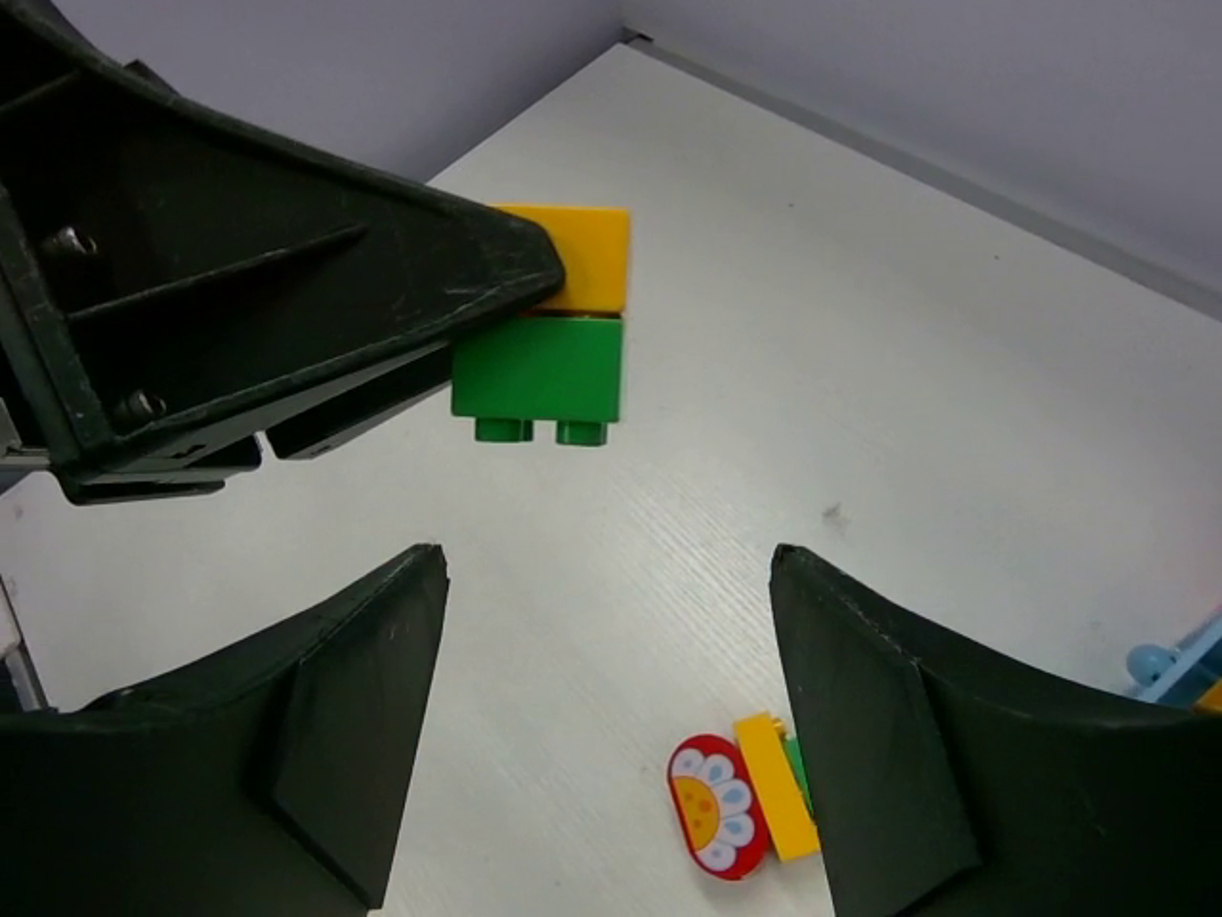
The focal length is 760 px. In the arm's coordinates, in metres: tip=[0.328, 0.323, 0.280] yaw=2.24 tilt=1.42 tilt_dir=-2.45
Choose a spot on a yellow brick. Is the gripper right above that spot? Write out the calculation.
Yellow brick: pixel (795, 839)
Spot straight below the gripper: (708, 775)
Offset right in the picture ≈ 0.037 m
Offset up in the picture ≈ -0.028 m
Picture right, in the arm's axes = (cos(yaw), sin(yaw)) = (cos(2.24), sin(2.24)) = (-0.620, 0.784)
Picture up, in the arm's axes = (-sin(yaw), cos(yaw)) = (-0.784, -0.620)
Move = offset right × picture right + offset up × picture up = 0.037 × (-0.620, 0.784) + (-0.028) × (-0.784, -0.620) = (-0.001, 0.046) m
Target = tip + move = (0.328, 0.323) + (-0.001, 0.046) = (0.327, 0.369) m
Length of the move = √((-0.001)² + 0.046²) = 0.046 m
Lined up (within 0.02 m)? 0.046 ≥ 0.02, so no
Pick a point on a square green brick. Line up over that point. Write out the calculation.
Square green brick: pixel (541, 367)
Spot straight below the gripper: (708, 775)
Offset right in the picture ≈ -0.006 m
Offset up in the picture ≈ 0.026 m
Picture right, in the arm's axes = (cos(yaw), sin(yaw)) = (cos(2.24), sin(2.24)) = (-0.620, 0.784)
Picture up, in the arm's axes = (-sin(yaw), cos(yaw)) = (-0.784, -0.620)
Move = offset right × picture right + offset up × picture up = -0.006 × (-0.620, 0.784) + 0.026 × (-0.784, -0.620) = (-0.017, -0.021) m
Target = tip + move = (0.328, 0.323) + (-0.017, -0.021) = (0.311, 0.302) m
Length of the move = √((-0.017)² + (-0.021)²) = 0.027 m
Lined up before the move (within 0.02 m)? 0.027 ≥ 0.02, so no
